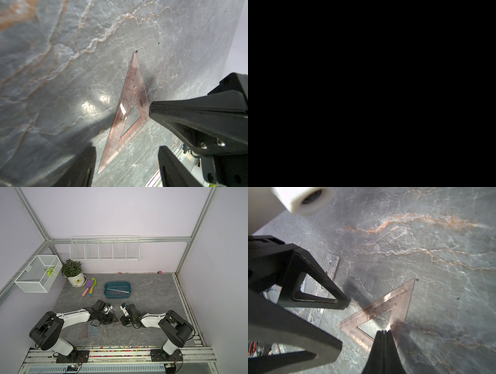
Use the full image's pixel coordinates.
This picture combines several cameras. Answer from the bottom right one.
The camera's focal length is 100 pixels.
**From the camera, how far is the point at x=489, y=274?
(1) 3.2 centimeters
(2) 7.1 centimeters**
2

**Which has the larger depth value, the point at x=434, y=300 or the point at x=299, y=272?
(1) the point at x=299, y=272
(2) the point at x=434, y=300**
1

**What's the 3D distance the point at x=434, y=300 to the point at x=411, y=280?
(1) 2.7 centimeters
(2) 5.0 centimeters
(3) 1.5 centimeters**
1

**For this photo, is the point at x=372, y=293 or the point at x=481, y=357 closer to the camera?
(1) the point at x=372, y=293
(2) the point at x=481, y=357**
2

